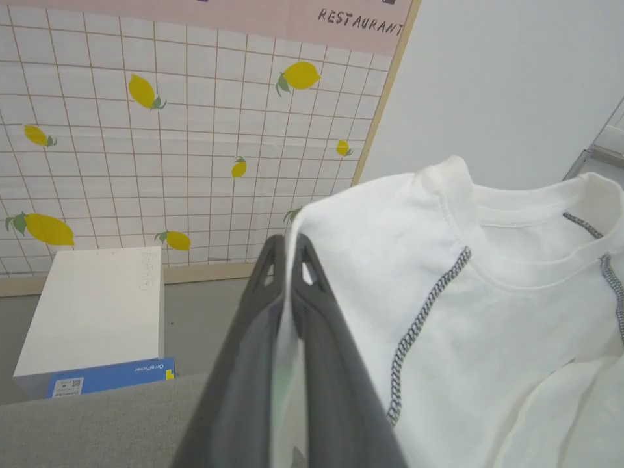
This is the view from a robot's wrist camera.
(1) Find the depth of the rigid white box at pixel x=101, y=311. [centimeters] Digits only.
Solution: 57.1
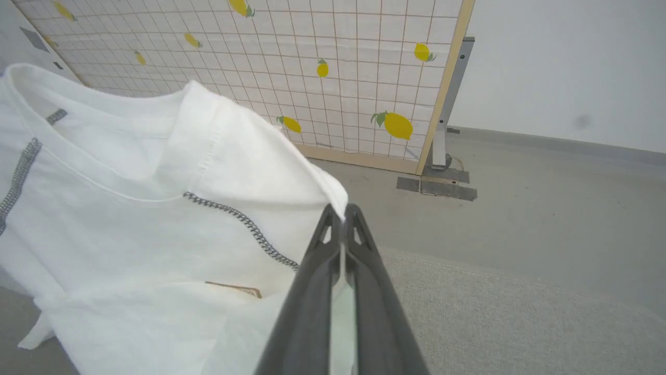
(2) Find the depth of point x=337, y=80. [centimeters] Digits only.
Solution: 65.2
